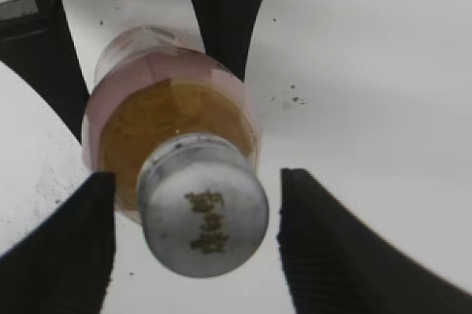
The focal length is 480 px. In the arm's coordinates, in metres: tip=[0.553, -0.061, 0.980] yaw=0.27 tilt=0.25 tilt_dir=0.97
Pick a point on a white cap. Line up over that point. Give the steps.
White cap: at (203, 206)
Where the gripper would land: (201, 207)
Gap right in the picture ≈ -0.002 m
Gap up in the picture ≈ 0.007 m
Picture right, in the arm's axes = (cos(yaw), sin(yaw)) = (cos(0.27), sin(0.27)) = (0.964, 0.267)
Picture up, in the arm's axes = (-sin(yaw), cos(yaw)) = (-0.267, 0.964)
Move = gap right * picture right + gap up * picture up = -0.002 * (0.964, 0.267) + 0.007 * (-0.267, 0.964) = (-0.004, 0.006) m
Target = tip + move = (0.553, -0.061) + (-0.004, 0.006) = (0.549, -0.055) m
Length of the move = sqrt((-0.004)^2 + 0.006^2) = 0.007 m
Lined up already (within 0.02 m)? 0.007 < 0.02, so yes
